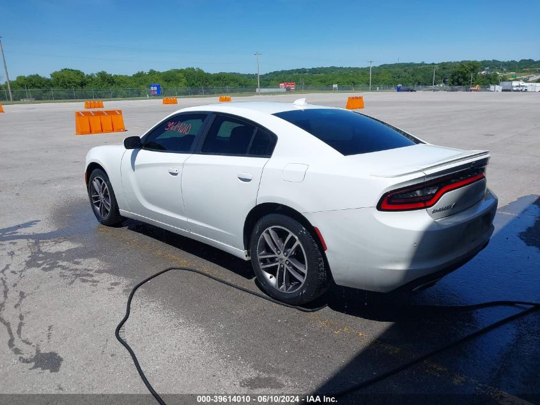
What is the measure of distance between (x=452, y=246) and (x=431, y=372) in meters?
0.88

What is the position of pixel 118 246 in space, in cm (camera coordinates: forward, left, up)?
(514, 173, -50)

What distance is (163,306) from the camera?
3709mm

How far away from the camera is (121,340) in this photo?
315 cm

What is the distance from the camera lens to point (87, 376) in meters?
2.82

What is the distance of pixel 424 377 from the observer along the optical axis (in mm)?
2742

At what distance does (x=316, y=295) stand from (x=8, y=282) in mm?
2899

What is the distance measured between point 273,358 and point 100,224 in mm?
3905

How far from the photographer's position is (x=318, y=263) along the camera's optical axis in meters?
3.35

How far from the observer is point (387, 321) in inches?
135

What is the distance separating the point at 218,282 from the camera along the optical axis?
415 cm

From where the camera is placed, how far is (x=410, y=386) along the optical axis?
2668 millimetres

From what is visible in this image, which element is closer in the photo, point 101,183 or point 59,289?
point 59,289

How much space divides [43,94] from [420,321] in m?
70.0

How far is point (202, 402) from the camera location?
2582mm

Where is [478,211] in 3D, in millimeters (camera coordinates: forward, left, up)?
(3428, -1587, -68)

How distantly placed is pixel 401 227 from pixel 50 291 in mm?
3079

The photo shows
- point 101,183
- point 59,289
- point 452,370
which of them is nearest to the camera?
point 452,370

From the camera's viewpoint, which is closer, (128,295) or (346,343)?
(346,343)

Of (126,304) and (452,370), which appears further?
(126,304)

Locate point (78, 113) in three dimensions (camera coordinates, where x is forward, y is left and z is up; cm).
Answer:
(1725, 733, 340)

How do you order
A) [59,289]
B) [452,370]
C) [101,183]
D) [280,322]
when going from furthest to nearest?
[101,183]
[59,289]
[280,322]
[452,370]

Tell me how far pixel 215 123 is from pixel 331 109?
1192 millimetres
